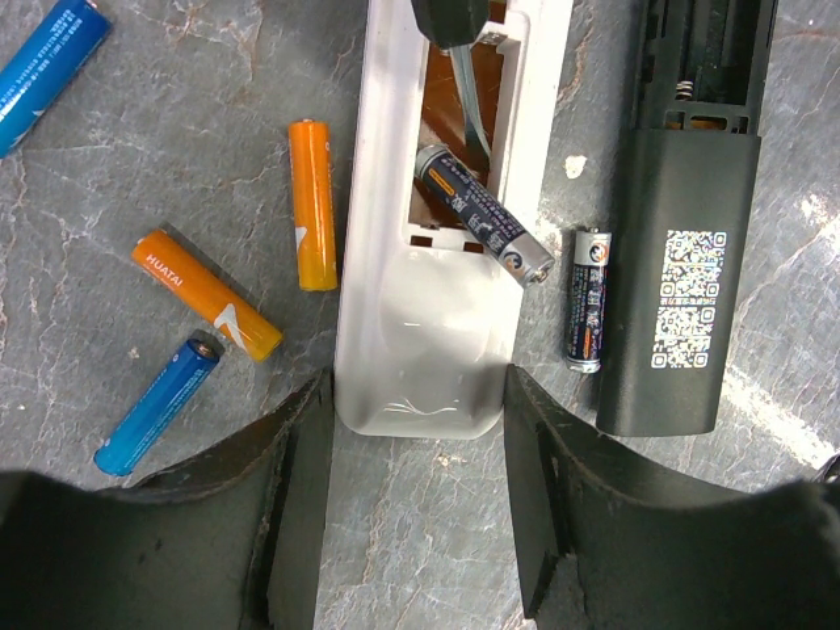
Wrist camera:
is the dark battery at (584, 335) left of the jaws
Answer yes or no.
No
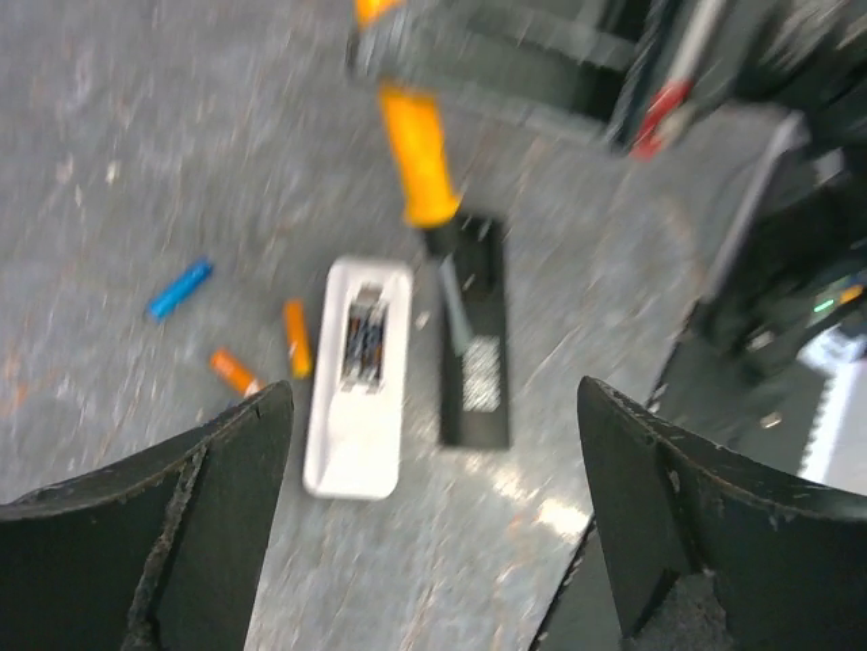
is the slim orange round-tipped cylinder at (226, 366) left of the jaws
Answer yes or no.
Yes
